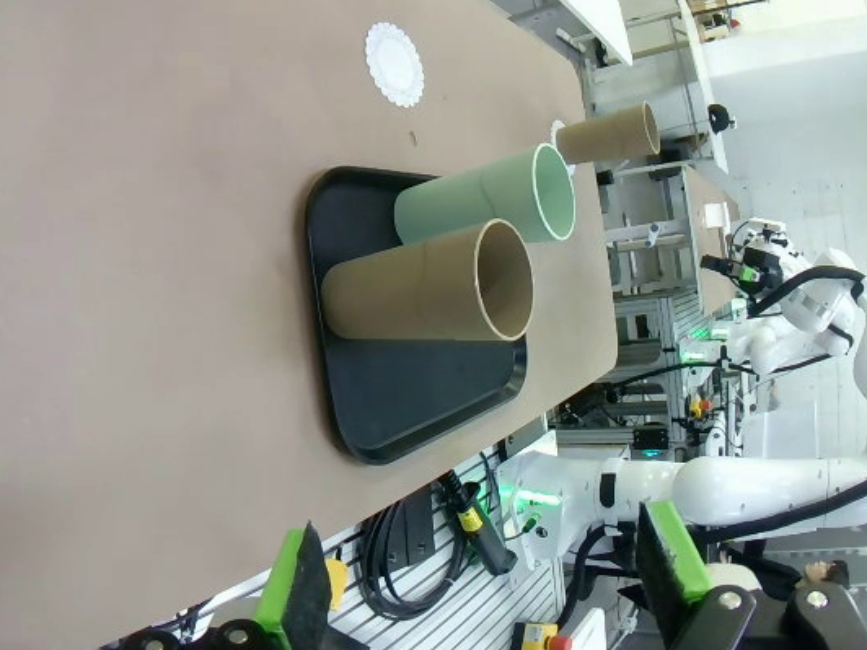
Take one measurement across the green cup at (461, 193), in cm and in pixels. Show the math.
Actual span ≈ 16.6 cm
Edge pixels: (399, 194), (572, 192)
Span in pixels = √((572 - 399)² + (194 - 192)²) = 173 px
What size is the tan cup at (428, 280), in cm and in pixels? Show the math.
Actual span ≈ 16.7 cm
Edge pixels: (325, 280), (532, 280)
Span in pixels = 532 - 325 = 207 px
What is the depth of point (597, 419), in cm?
278.5
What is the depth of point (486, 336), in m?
0.40
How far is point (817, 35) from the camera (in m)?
3.00
